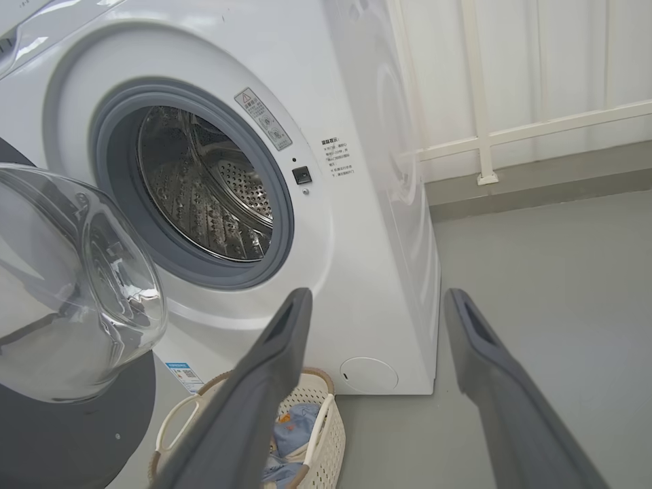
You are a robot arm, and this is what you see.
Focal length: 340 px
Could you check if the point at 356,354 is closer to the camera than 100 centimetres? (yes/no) yes
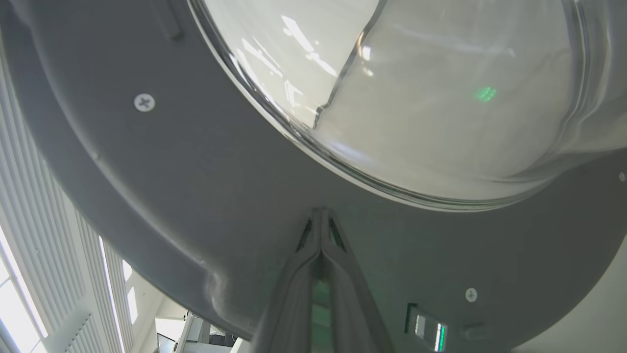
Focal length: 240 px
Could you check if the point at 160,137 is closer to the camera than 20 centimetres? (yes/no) yes
